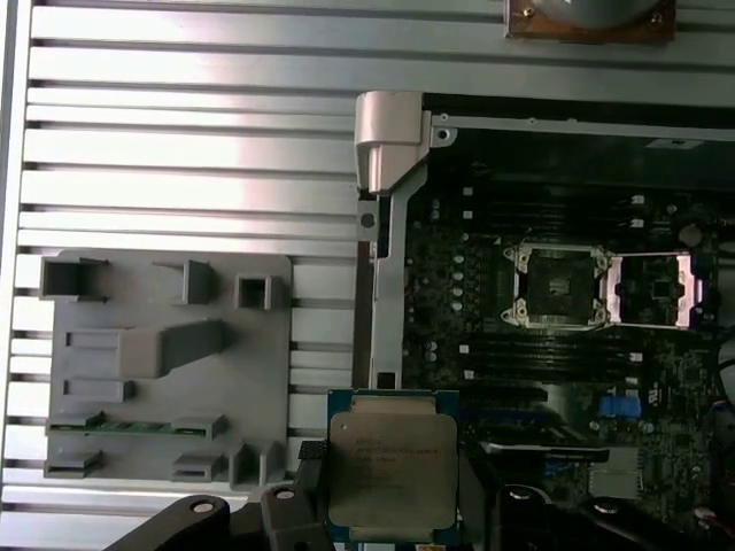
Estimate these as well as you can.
(1) At what distance from the camera does the thin green memory stick at pixel (128, 425) appear? No need to be exact. Say it as you would aloud.
Solution: Forty centimetres
(2) From where the camera is, is the case wall at pixel (386, 229) the more distant one compared to the cpu at pixel (391, 464)?
Solution: Yes
(3) The cpu at pixel (391, 464) is how far from point (656, 490)? No need to be exact. Say it as you would aloud.
Solution: Thirty-seven centimetres
(4) How far does the camera sit from point (513, 358)? No need to be exact. Say it as you would aloud.
Solution: Forty centimetres
